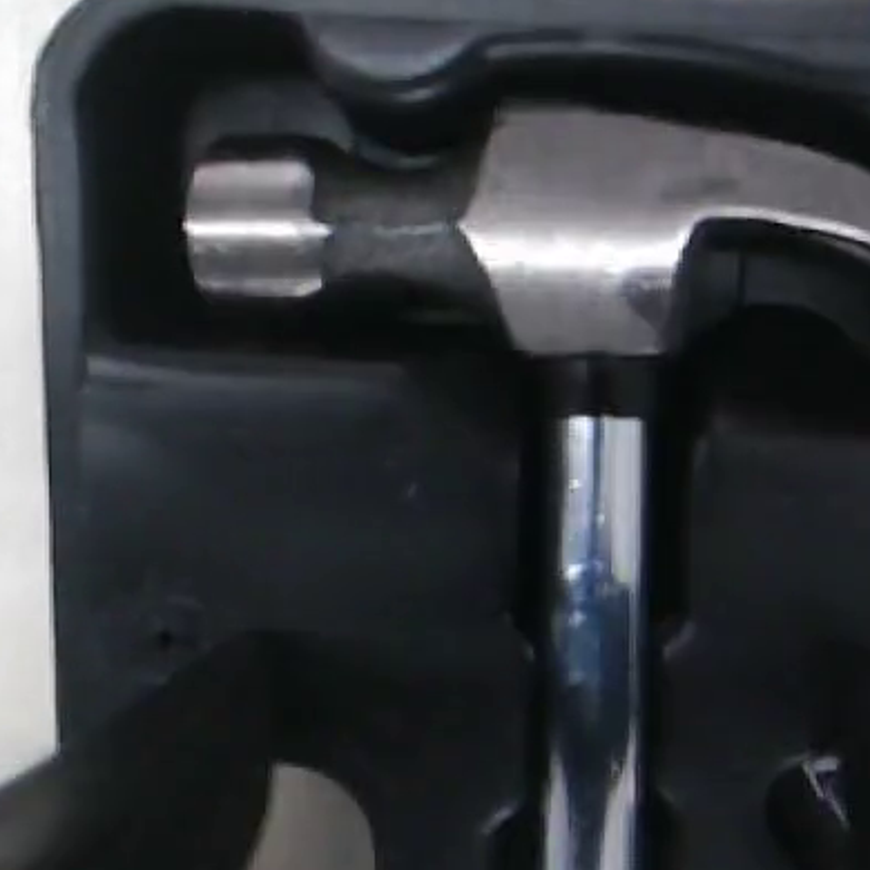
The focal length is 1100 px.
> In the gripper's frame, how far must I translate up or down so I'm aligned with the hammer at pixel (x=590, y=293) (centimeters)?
up: 4.9 cm
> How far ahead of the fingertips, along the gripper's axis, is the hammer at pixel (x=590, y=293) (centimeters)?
1.2 cm
